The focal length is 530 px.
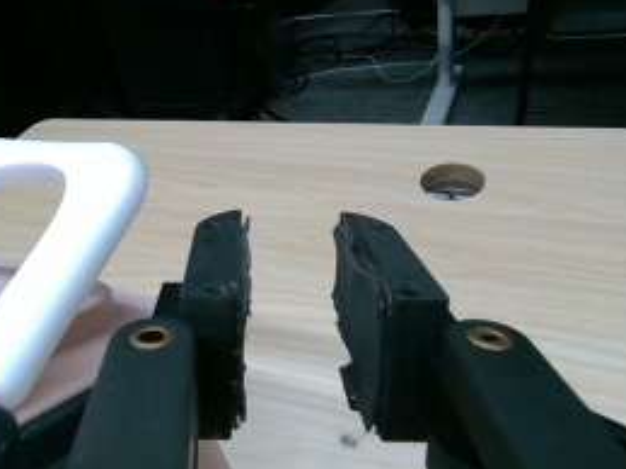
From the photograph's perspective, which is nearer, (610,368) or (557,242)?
(610,368)

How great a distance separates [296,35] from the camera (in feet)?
7.103

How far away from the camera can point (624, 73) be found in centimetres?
165.4

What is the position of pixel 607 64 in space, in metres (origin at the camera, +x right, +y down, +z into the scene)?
(0.888, -0.521, 1.704)

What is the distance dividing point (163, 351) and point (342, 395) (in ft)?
0.872

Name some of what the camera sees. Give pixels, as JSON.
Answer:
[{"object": "handle", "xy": [73, 238]}]

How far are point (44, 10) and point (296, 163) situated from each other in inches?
50.34

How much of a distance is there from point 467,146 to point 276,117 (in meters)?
1.371

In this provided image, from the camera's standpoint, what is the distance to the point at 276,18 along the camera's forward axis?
5.703ft

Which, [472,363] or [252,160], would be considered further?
[252,160]

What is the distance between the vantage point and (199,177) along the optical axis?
0.504 metres

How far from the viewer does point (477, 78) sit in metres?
1.775

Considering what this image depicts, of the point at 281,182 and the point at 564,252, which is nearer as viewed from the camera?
the point at 564,252

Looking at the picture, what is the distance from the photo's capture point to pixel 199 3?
148.4cm

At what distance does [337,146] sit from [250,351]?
0.777ft

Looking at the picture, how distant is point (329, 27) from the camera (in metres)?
2.188

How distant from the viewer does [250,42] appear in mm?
1628

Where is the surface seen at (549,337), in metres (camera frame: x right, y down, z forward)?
(0.135, 0.059, 0.323)
